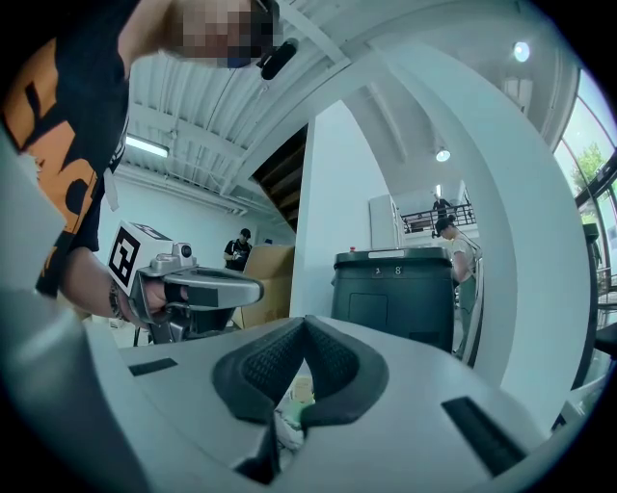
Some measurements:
Prompt: Find the depth of the point at x=224, y=167. In m, please.
Response: around 2.07 m

Prompt: Find the depth of the point at x=397, y=194. In m, please.
Response: around 4.68 m

Prompt: Find the depth of the point at x=228, y=233. In m, please.
Response: around 3.10 m

Prompt: Find the depth of the point at x=337, y=149. In m, please.
Response: around 1.26 m

Prompt: Find the depth of the point at x=355, y=238. In m, please.
Response: around 1.26 m

Prompt: Find the depth of the point at x=385, y=301. In m, please.
Response: around 0.50 m

Prompt: What distance separates the point at x=398, y=137 from the camera (m)?
Response: around 3.15 m

